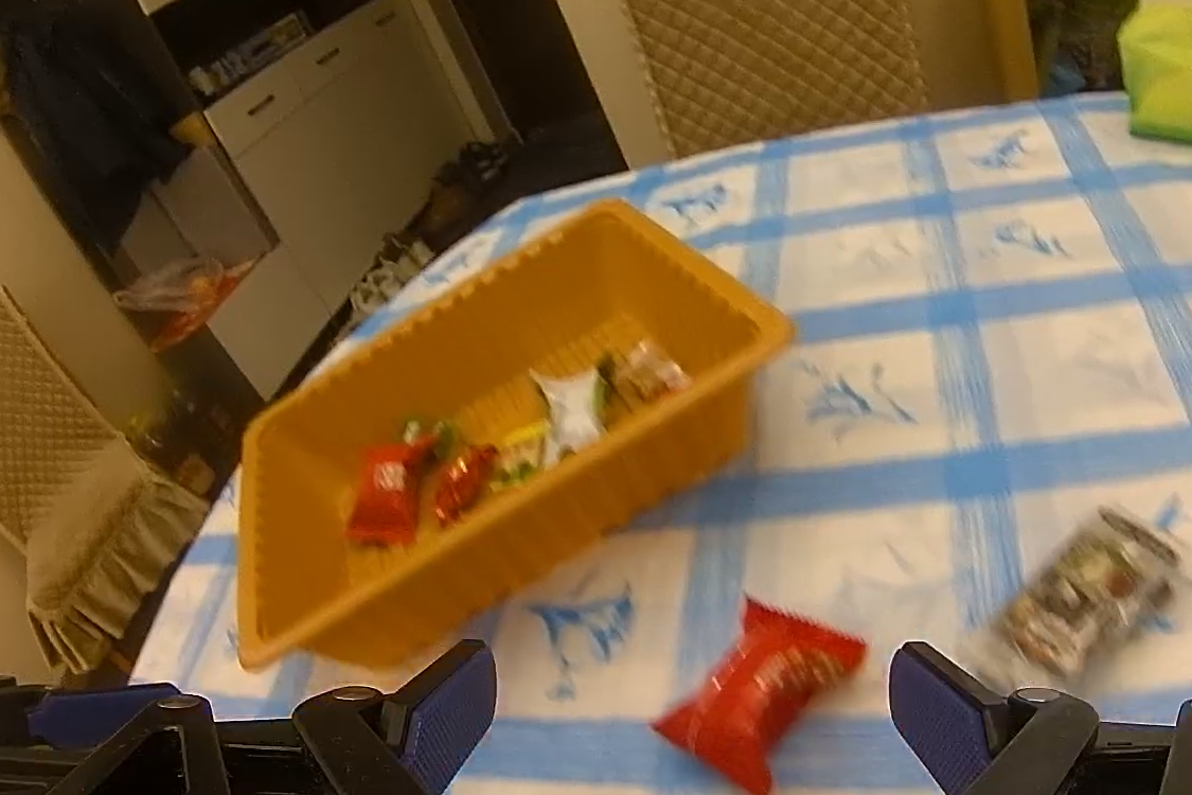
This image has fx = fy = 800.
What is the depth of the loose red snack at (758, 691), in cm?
27.3
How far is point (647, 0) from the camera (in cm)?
103.8
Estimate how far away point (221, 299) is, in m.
1.928
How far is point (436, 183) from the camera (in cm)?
276.7
